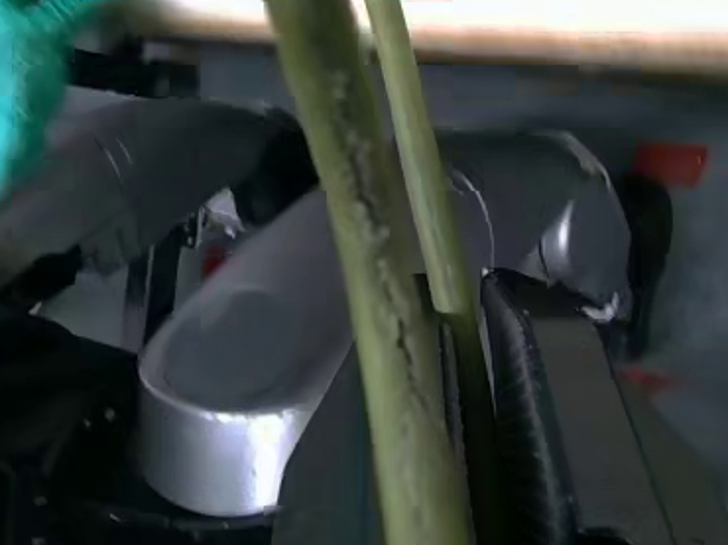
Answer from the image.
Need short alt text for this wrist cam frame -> Stems in front of grey machinery
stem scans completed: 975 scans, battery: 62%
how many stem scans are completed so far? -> 975 scans have been completed.
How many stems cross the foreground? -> There are two stems in the foreground.
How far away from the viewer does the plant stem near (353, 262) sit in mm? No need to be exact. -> 69
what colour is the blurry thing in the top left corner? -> Teal green
